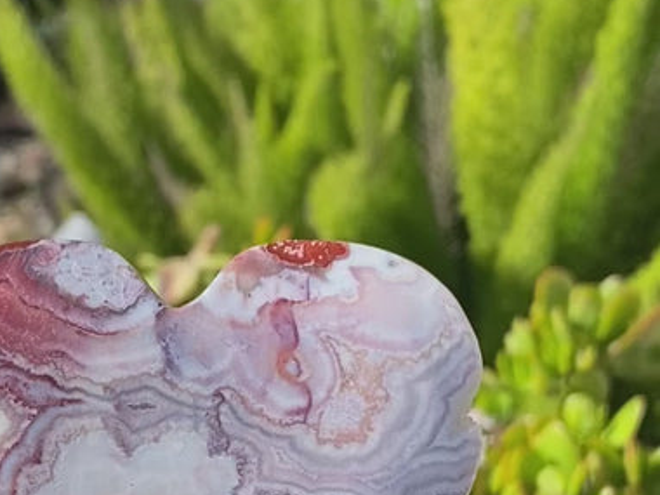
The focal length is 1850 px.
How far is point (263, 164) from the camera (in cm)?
248.5
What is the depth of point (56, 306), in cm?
123.1
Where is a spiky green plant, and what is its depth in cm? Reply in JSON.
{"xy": [238, 73], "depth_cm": 275.1}
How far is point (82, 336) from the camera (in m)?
1.230
